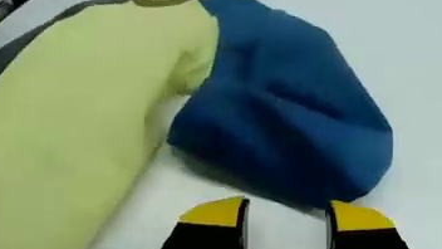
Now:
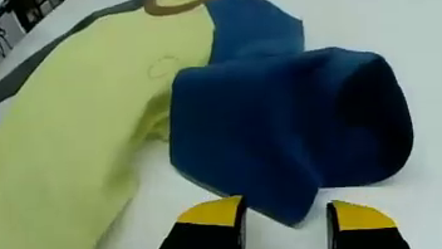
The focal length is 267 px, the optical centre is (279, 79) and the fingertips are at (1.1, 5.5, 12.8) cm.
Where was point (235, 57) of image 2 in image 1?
[237, 47]
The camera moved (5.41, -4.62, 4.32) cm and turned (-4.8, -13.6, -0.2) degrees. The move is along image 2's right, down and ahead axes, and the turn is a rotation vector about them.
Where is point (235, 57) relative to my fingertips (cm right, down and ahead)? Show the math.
Same point in image 1: (237, 47)
Lens distortion: small
Corrected for the turn = (237, 47) rotated by (4.8, 13.6, 0.2) degrees = (301, 24)
Disparity in x = 301 − 235 = 66 px
Pixels from centre = 301 − 279 = 22 px
Depth = (focal length × move right − pixels from centre × move ahead) ÷ disparity = (267 × 5.41 − 22 × 4.32) ÷ 66 = (1444.47 − 95.04) ÷ 66 = 1349.43 ÷ 66 = 20.4 cm
Right of the camera = (x − centre x) × depth ÷ focal length = (235 − 279) × 20.4 ÷ 267 = -3.4 cm
Down from the camera = (y − centre y) × depth ÷ focal length = (57 − 79) × 20.4 ÷ 267 = -1.7 cm
Offset = (right, down, depth) − fingertips = (-3.4, -1.7, 20.4) − (1.1, 5.5, 12.8) = (-4.5, -7.2, 7.6) cm
Is that point where the fingertips would close? no
